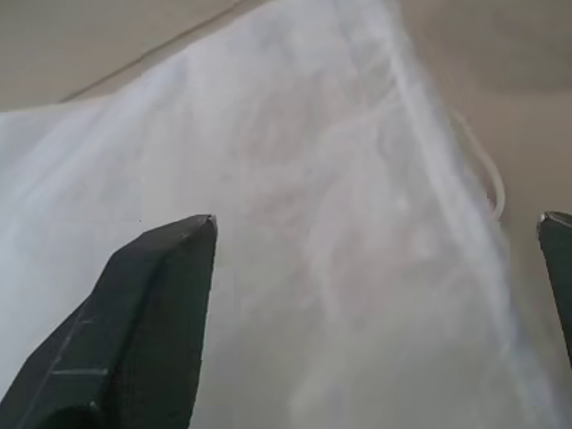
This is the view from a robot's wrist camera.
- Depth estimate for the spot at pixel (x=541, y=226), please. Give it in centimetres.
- approx. 10.0 centimetres
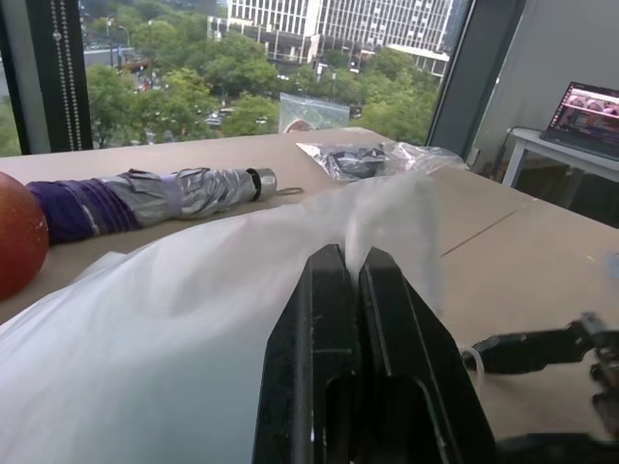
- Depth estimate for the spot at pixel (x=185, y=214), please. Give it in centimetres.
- approx. 35.1 centimetres
